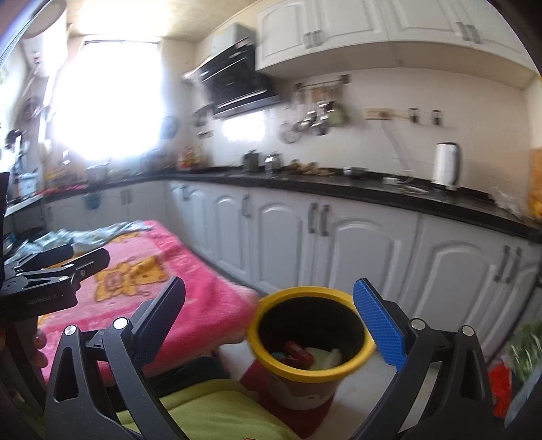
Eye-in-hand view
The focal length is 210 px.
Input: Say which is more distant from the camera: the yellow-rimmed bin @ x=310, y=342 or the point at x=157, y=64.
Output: point at x=157, y=64
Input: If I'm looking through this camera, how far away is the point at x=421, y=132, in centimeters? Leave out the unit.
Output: 85.3
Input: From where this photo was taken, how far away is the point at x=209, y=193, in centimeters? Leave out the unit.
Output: 133.4
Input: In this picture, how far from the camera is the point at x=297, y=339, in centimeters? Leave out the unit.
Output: 52.1
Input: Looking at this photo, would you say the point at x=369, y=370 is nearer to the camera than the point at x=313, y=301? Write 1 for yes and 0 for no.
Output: 0
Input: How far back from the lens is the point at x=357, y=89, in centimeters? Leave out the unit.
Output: 103.9
